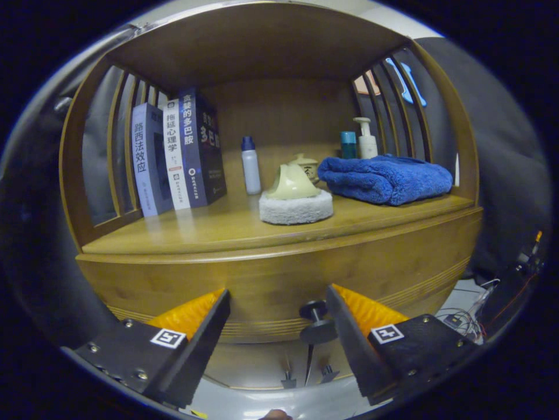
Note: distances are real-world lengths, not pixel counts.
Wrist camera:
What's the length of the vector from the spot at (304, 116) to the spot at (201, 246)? distance from the spot at (304, 116) to the spot at (201, 246) is roughly 47.2 centimeters
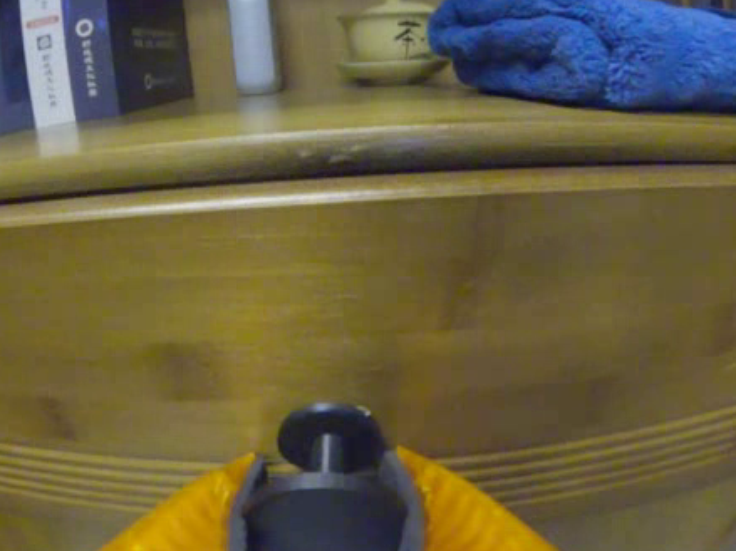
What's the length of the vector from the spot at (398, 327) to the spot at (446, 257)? distance from the spot at (398, 327) to the spot at (446, 257) is roughly 2.6 centimeters
